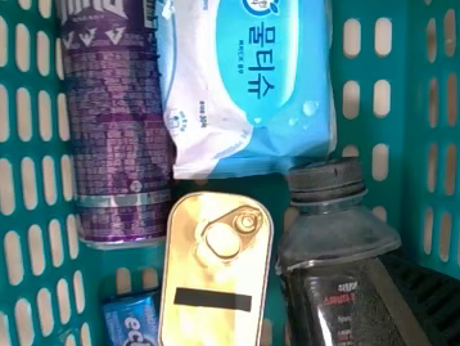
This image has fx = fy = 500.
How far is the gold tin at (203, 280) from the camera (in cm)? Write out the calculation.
True size ≈ 5.6 cm
Opposite edges: (164, 277), (265, 287)
Apparent size = √((265 - 164)² + (287 - 277)²) = 101 px
Depth = focal length · true size / apparent size = 500 · 5.6 / 101 = 27.7 cm
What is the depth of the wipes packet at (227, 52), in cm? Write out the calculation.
True size ≈ 8.9 cm
Opposite edges: (159, 52), (328, 52)
Apparent size = 328 - 159 = 169 px
Depth = focal length · true size / apparent size = 500 · 8.9 / 169 = 26.3 cm
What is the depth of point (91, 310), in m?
0.316
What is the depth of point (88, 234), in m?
0.276
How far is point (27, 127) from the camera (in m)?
0.251
